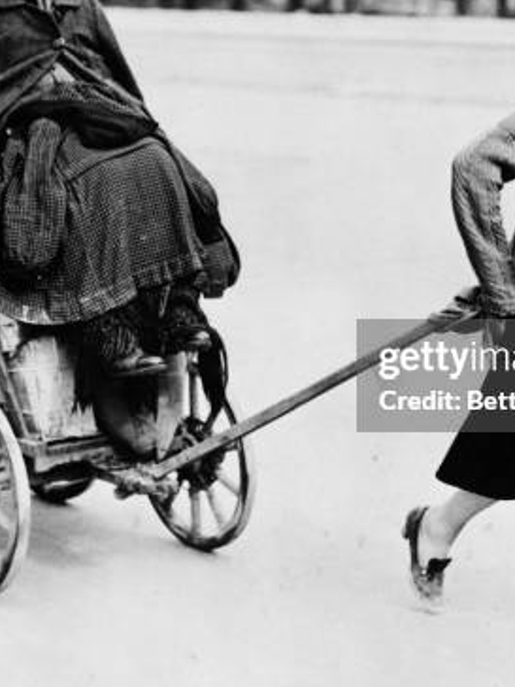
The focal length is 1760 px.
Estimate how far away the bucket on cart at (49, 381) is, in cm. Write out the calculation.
Endpoints: (29, 338), (71, 438)
Real span ≈ 25.1 cm
Span in pixels = sqrt((71 - 29)^2 + (438 - 338)^2) = 108 px
Depth = focal length * real span / span in pixels = 1760 * 25.1 / 108 = 409.0 cm
